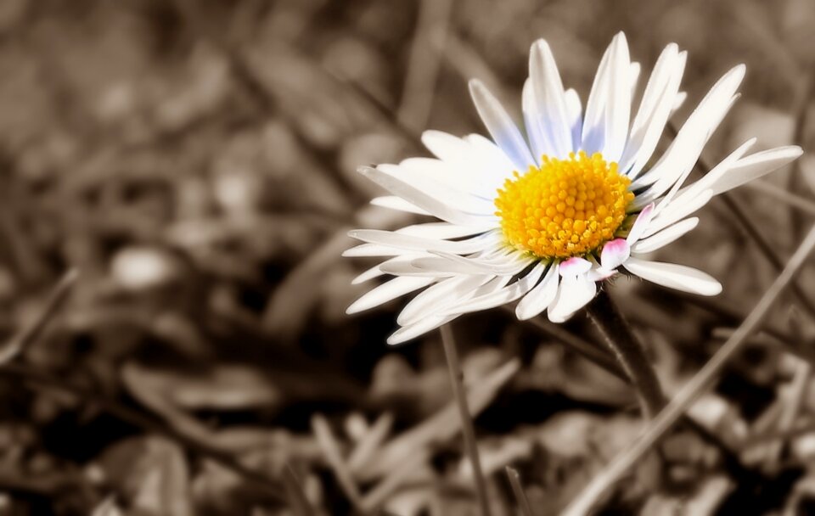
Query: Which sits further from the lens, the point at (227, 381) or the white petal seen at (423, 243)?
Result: the point at (227, 381)
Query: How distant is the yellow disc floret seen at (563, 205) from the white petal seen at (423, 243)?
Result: 0.3 inches
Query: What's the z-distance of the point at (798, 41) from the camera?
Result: 4.6 inches
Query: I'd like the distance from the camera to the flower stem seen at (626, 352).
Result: 3.0 inches
